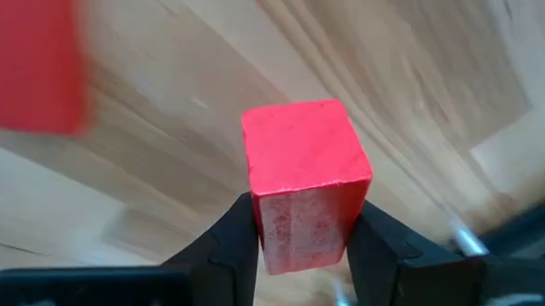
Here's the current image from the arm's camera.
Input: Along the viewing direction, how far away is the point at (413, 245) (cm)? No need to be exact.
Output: The camera is 7 cm from the point at (413, 245).
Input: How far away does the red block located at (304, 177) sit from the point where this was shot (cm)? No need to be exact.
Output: Roughly 7 cm from the viewpoint.
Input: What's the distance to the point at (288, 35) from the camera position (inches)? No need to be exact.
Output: I'd estimate 4 in.
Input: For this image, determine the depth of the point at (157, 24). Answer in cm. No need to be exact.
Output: I'd say 10 cm.
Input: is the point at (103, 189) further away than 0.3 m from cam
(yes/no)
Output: no
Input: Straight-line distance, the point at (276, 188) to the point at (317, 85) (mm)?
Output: 69 mm or so.
